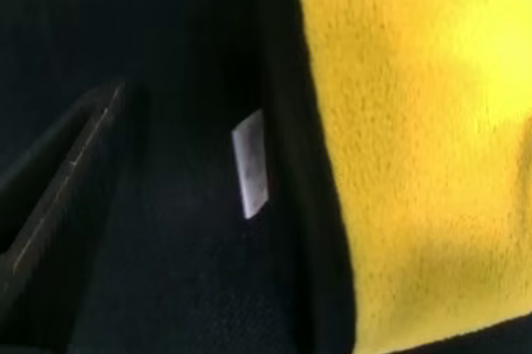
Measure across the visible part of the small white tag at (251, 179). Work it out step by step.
Physical span ≈ 2.6 cm
Opposite edges: (247, 120), (254, 215)
Apparent span = √((254 − 247)² + (215 − 120)²) = 95 px
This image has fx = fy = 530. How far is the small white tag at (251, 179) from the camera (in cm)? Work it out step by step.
Depth = focal length × physical span / apparent span = 530 × 2.6 / 95 = 14.5 cm
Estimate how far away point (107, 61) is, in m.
0.127
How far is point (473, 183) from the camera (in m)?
0.129
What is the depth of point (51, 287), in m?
0.082
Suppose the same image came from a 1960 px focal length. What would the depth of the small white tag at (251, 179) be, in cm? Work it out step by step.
Depth = focal length × physical span / apparent span = 1960 × 2.6 / 95 = 53.6 cm
